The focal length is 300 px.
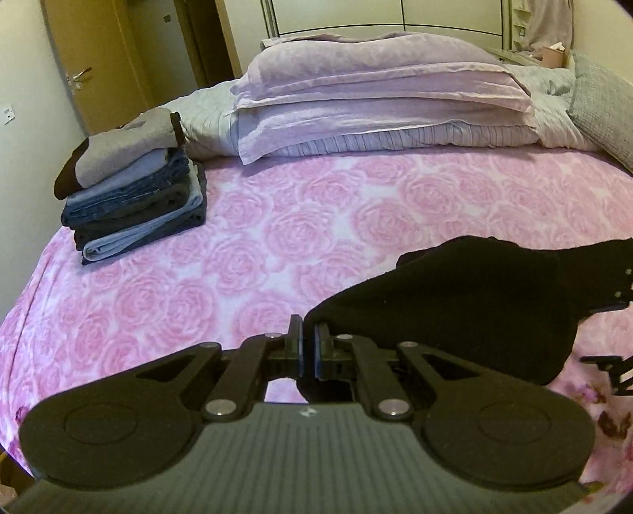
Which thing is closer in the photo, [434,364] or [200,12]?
[434,364]

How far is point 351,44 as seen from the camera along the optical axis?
0.563m

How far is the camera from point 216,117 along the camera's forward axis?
0.686 meters

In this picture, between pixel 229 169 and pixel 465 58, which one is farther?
pixel 229 169

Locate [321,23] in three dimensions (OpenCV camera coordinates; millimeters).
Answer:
(85, -1563, 1584)

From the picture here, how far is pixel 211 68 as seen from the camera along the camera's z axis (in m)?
2.607

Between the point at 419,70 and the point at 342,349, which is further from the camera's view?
the point at 419,70

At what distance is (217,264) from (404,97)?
54.8 centimetres

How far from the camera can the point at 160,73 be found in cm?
236.0

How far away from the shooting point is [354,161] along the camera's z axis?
65.3 centimetres

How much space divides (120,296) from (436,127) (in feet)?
2.516

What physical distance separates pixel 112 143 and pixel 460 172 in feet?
2.437

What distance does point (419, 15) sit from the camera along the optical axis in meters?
1.451

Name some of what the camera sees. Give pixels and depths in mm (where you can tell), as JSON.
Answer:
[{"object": "wooden door", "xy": [91, 63], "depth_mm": 1133}, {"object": "black garment", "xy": [467, 305]}, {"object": "pink rose-patterned bedspread", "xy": [245, 245], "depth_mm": 507}, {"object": "grey cushion", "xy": [605, 115]}]

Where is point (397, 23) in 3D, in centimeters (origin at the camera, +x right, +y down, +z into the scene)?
(62.9, -160.2, 155.3)

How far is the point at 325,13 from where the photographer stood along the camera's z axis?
1529 millimetres

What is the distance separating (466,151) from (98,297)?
0.896m

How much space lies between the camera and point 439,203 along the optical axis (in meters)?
0.517
